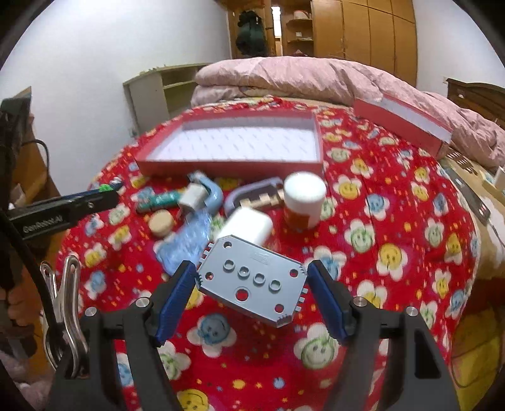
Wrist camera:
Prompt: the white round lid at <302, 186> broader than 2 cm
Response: Yes

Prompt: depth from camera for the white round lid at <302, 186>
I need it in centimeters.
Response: 17.5 cm

